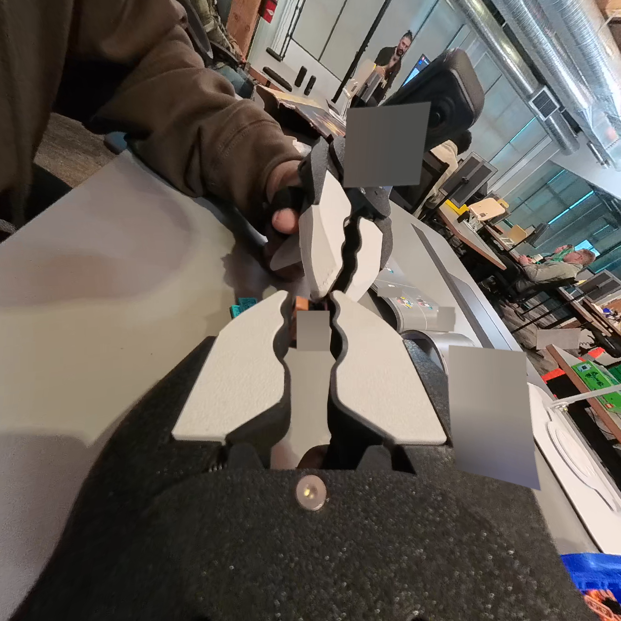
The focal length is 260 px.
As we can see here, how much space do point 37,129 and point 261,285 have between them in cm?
19.2

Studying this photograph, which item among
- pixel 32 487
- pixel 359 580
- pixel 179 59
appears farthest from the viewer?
pixel 179 59

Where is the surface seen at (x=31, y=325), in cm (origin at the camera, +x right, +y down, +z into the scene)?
(-14.1, 0.8, 13.2)

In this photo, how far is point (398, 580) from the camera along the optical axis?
0.040 meters

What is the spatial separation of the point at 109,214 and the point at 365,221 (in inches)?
7.67

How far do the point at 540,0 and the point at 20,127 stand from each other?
5.679 metres

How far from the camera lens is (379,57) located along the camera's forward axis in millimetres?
2690

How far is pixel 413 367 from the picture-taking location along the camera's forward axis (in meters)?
0.084

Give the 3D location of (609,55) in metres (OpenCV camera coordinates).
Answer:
(3.818, -3.264, 3.331)

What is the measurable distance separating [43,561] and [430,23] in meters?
7.240

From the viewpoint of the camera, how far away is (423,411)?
0.231 feet

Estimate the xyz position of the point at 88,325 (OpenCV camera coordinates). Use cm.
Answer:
(-12.4, 0.8, 14.6)

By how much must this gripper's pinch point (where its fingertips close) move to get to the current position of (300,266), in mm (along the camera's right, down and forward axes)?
(-9, -32, 98)

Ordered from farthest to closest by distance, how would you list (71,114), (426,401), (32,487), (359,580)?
1. (71,114)
2. (32,487)
3. (426,401)
4. (359,580)

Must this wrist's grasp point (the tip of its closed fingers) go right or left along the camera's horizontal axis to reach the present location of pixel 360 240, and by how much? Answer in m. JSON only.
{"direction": "right", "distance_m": 0.035}

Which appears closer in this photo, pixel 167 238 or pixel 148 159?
pixel 167 238

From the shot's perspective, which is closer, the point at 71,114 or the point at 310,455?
the point at 310,455

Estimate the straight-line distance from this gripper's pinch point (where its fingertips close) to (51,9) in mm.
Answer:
252

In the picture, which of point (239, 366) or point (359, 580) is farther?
point (239, 366)

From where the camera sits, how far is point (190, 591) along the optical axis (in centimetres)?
3.9

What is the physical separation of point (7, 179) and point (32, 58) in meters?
0.078

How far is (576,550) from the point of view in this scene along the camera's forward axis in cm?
25.7

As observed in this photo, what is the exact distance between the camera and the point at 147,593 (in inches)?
1.51

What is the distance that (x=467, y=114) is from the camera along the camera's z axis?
16.2 centimetres

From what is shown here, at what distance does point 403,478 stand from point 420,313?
31.8 cm

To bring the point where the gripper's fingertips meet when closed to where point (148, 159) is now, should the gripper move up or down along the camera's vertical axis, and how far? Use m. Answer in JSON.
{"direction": "up", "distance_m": 0.139}

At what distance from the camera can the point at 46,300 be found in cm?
14.2
